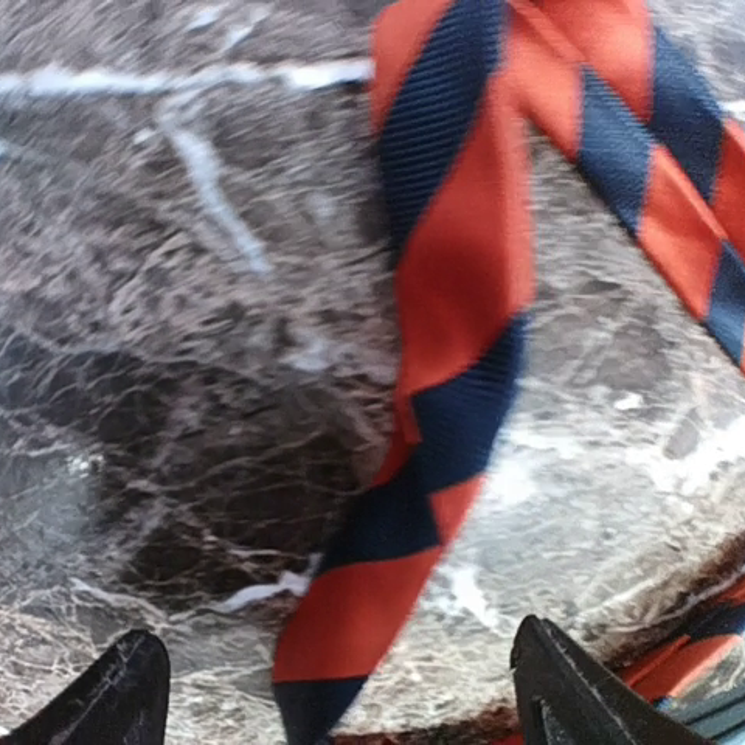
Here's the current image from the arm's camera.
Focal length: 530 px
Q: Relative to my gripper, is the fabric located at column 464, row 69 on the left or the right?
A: That's right.
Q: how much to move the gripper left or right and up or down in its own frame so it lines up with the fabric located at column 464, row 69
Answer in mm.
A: It's 21 mm right and 103 mm up in the gripper's frame.
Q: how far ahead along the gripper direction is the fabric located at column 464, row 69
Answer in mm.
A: The fabric located at column 464, row 69 is 33 mm ahead.
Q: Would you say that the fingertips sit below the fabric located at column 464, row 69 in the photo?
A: Yes.
